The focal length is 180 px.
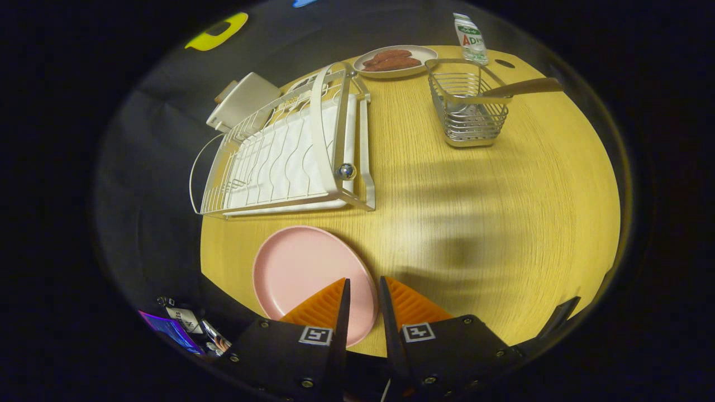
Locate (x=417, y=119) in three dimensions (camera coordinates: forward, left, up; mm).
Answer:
(245, -84, 158)

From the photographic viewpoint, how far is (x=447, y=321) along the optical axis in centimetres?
6.7

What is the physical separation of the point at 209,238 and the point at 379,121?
2.024ft

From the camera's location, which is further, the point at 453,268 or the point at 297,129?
the point at 297,129

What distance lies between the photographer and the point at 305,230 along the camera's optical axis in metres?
0.237

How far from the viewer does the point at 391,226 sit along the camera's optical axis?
22.2 centimetres

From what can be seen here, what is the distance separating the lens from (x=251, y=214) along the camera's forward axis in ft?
1.105

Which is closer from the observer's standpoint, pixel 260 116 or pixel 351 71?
pixel 351 71

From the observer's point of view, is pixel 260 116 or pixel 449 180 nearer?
pixel 449 180

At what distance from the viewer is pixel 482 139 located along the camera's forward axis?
0.175 m

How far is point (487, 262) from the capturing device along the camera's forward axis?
0.166m

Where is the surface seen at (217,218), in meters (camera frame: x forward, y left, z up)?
(0.416, 0.433, -0.035)

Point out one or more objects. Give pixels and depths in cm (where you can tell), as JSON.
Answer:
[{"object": "wire basket", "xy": [467, 109]}, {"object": "small bottle", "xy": [470, 38]}, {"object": "pink plate", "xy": [307, 280], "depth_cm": 23.8}, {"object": "white wire dish rack", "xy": [285, 151]}, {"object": "wooden table", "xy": [503, 223], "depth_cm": 16.8}, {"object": "white box", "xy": [243, 100], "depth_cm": 31.3}]

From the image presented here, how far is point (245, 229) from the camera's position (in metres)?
0.335

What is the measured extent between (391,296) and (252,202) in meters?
0.332

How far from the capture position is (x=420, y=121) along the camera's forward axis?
0.242 metres

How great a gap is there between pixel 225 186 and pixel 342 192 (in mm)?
408

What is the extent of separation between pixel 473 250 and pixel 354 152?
0.724 feet
